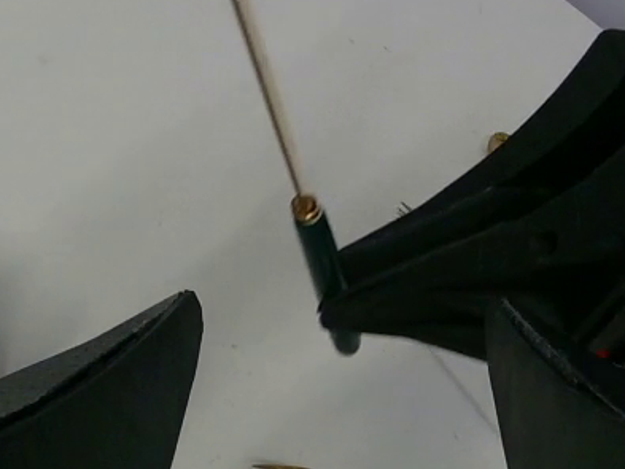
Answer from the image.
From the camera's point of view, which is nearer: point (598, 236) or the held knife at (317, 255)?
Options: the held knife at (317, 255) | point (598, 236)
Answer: point (598, 236)
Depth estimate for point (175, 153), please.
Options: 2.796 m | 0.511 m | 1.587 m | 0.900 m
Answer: 0.511 m
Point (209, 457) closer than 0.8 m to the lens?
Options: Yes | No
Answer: Yes
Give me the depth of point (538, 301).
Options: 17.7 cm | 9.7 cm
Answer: 17.7 cm
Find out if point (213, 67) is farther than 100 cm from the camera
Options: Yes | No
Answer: No
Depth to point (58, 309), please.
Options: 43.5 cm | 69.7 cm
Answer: 43.5 cm
